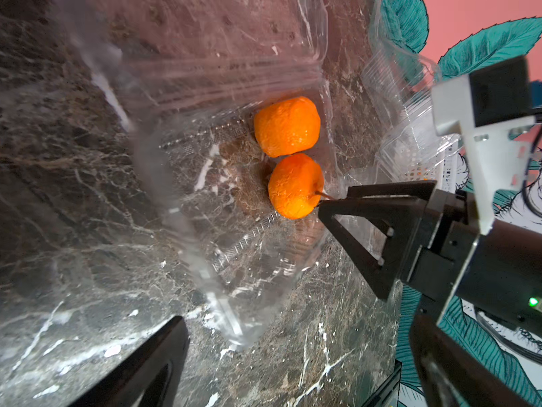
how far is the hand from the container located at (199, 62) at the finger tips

My estimate: 178 mm.

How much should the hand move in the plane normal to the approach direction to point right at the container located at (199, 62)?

It's 72 mm left and 95 mm up.

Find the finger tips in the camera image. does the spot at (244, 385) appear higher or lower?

The spot at (244, 385) is lower in the camera image.

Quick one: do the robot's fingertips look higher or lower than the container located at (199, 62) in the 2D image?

In the 2D image, the robot's fingertips appear lower than the container located at (199, 62).

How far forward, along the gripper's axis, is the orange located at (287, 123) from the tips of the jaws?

Approximately 128 mm.

